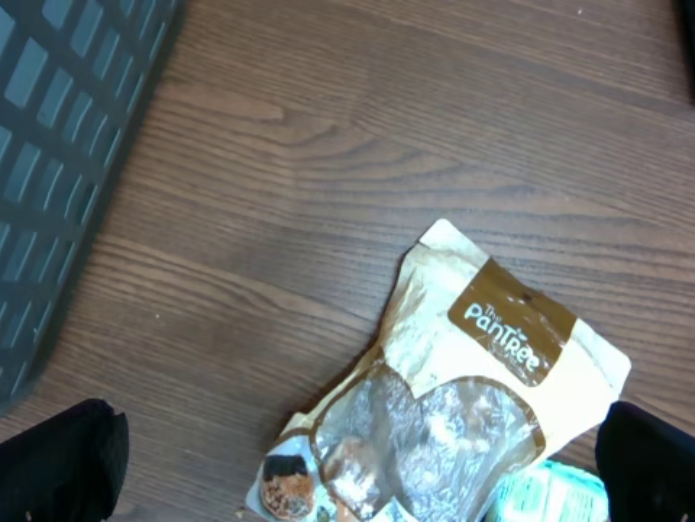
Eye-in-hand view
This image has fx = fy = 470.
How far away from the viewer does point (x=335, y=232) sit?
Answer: 328 mm.
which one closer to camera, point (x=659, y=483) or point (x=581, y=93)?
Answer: Point (x=659, y=483).
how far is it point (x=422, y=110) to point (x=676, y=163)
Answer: 192 mm.
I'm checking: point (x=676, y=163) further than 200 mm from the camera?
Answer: Yes.
